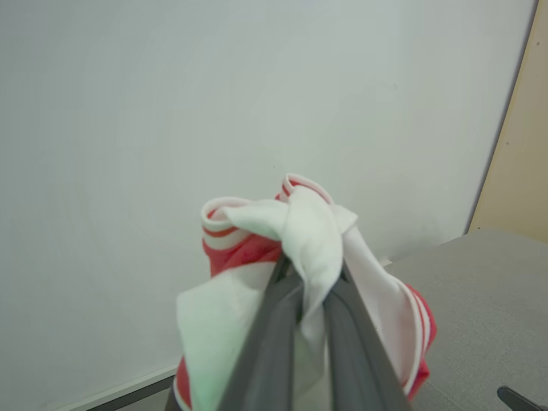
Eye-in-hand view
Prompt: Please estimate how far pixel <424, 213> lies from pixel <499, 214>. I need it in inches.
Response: 22.1 inches

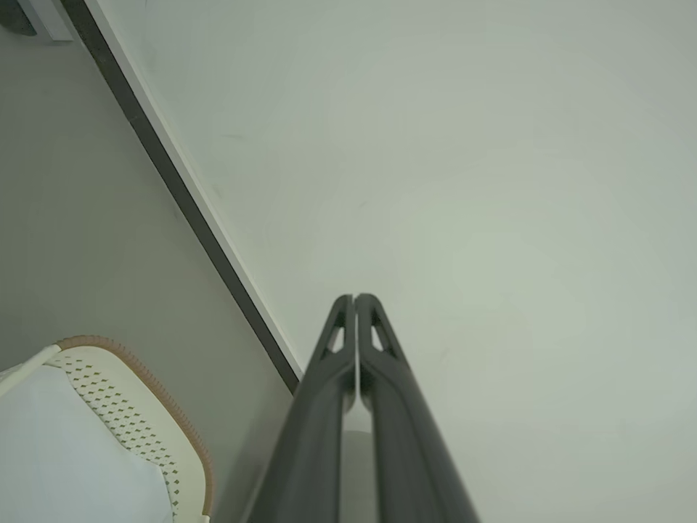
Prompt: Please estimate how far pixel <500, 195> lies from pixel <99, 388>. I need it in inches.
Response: 28.1 inches

